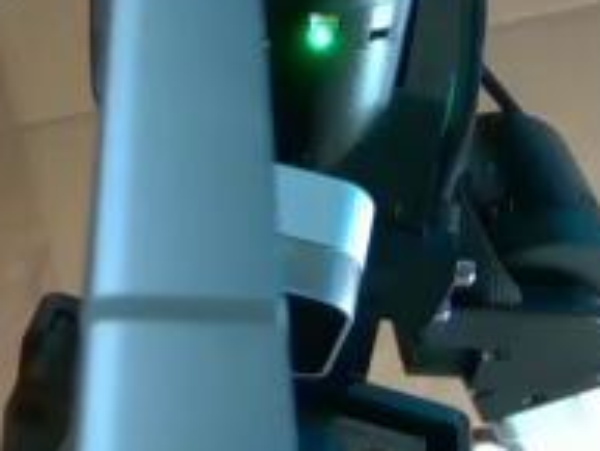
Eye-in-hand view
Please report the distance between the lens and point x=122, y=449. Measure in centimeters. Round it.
7

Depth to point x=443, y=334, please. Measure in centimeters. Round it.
29

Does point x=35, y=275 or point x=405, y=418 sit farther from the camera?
point x=35, y=275

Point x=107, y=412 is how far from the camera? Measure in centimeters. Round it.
7

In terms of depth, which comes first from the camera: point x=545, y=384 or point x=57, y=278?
point x=545, y=384

